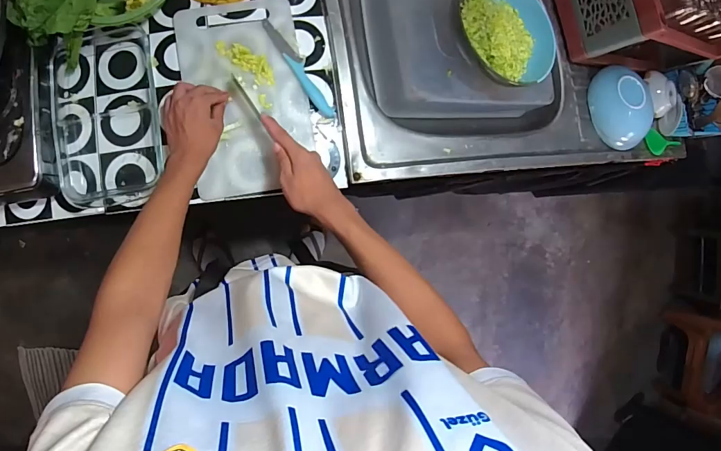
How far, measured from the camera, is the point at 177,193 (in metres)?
0.497

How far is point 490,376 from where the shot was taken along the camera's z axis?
39.3cm

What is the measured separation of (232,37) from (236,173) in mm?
232

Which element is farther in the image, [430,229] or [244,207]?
[430,229]

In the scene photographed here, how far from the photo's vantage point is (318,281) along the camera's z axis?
1.617ft

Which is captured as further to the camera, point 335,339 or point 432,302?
point 432,302

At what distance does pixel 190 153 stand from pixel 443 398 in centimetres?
44.3

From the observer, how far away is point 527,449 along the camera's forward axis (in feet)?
0.825

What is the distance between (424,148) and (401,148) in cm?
4.3

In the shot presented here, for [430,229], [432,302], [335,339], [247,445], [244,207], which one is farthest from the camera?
[430,229]

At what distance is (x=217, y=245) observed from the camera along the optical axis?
1397 millimetres

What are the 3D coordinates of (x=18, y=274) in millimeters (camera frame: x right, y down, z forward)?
(-1216, 188, 1173)

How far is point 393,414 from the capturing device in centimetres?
28.2

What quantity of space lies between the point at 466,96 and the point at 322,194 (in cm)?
35.7

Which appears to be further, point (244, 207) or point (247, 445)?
point (244, 207)

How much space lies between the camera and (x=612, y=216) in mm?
2025

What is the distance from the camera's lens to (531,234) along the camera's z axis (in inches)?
70.73

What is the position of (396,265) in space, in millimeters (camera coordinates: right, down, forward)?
(45, 48, 522)

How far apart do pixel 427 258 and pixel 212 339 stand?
1287mm

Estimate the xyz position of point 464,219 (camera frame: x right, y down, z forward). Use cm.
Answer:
(41.3, -2.2, 164.9)

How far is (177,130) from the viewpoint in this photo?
0.552m

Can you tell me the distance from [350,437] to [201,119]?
46.8cm

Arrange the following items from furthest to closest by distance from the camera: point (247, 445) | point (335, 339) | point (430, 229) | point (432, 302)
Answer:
point (430, 229)
point (432, 302)
point (335, 339)
point (247, 445)
